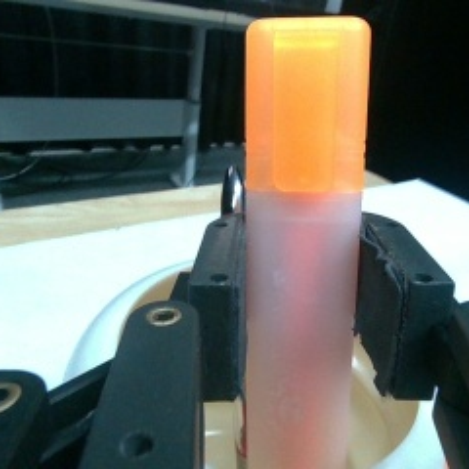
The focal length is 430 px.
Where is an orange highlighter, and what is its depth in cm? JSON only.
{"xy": [305, 90], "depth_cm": 7.4}
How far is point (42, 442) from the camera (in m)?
0.057
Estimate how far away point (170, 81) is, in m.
1.772
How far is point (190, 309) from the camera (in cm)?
7.2
